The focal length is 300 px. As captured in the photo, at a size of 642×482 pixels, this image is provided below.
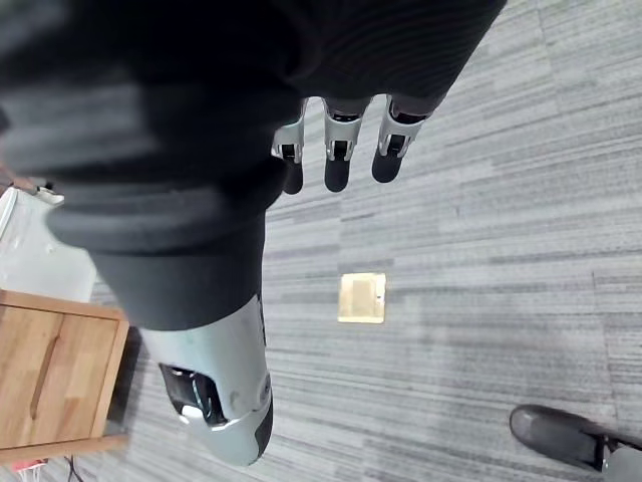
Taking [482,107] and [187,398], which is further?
[482,107]

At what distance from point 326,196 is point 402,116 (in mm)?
722

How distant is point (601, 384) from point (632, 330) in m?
0.09

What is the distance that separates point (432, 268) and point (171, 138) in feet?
2.12

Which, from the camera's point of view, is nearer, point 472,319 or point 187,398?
point 187,398

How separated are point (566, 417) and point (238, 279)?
2.096ft

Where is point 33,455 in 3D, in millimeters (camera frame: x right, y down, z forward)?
(-727, 528, 759)

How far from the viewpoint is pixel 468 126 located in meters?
0.67

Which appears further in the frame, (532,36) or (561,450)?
(532,36)

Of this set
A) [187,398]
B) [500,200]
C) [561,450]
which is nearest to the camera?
[187,398]

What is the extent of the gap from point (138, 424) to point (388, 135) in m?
1.22

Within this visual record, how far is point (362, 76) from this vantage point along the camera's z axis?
0.203 ft

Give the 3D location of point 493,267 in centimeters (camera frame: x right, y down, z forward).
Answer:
(34.1, 2.9, 57.3)

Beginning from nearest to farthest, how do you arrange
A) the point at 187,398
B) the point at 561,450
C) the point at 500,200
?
the point at 187,398 → the point at 561,450 → the point at 500,200

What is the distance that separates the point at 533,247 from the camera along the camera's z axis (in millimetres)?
550

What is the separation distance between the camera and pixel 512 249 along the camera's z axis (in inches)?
22.24

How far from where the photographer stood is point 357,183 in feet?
2.58

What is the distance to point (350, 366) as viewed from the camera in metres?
0.66

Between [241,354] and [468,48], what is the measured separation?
83 millimetres

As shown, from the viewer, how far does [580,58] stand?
1.938 ft

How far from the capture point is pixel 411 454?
560 mm

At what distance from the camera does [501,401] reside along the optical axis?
51.6 cm

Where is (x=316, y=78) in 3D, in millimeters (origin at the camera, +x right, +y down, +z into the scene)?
(1, -33, 58)
